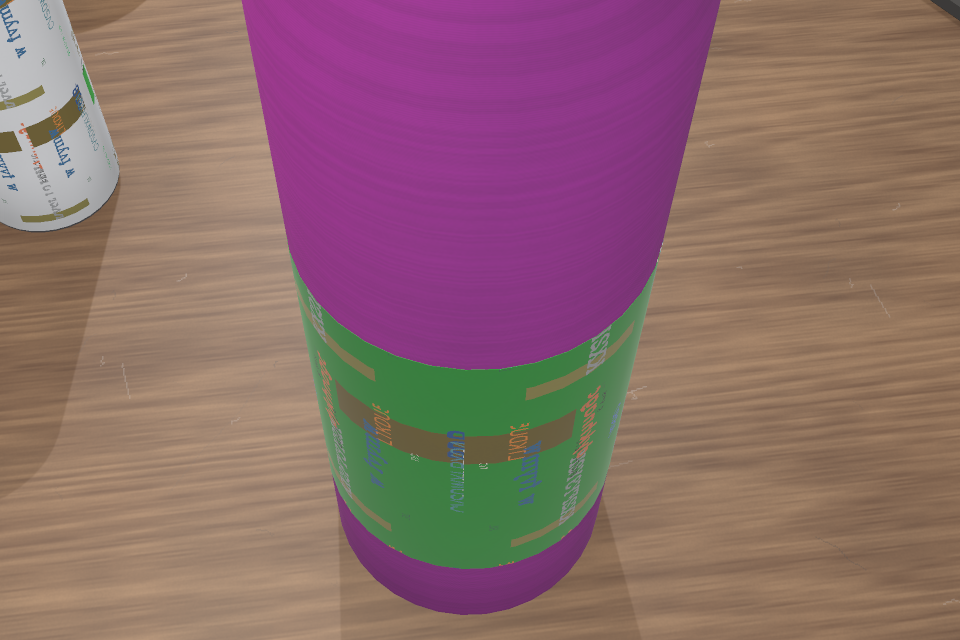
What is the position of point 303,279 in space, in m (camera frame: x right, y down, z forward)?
(-0.039, -0.009, 0.275)

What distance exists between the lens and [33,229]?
0.466 metres

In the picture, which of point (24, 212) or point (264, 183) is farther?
point (264, 183)

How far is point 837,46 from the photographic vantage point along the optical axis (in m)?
0.534

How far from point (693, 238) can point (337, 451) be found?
7.64 inches

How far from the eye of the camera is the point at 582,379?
28.4 cm

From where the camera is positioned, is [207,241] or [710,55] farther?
[710,55]

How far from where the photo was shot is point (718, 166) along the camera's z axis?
49.7 centimetres

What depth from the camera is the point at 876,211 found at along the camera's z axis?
48.6cm

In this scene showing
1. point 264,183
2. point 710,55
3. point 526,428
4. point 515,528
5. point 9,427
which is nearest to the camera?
point 526,428

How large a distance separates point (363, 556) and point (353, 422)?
0.099 meters

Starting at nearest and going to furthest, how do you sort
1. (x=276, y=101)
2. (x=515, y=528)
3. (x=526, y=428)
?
(x=276, y=101)
(x=526, y=428)
(x=515, y=528)

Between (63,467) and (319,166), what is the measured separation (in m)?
0.239

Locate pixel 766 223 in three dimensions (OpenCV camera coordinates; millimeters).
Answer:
(111, -37, 482)

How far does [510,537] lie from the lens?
1.134ft

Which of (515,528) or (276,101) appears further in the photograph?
(515,528)

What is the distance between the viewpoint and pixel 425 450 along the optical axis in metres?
0.300

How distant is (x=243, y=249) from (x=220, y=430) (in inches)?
3.03

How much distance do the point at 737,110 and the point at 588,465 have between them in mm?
232

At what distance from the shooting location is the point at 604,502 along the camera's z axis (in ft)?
1.369

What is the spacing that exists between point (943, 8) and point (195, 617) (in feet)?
1.320

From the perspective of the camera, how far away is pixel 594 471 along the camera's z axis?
345 mm

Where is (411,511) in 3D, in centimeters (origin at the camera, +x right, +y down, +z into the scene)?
(-1.8, 5.2, 33.4)
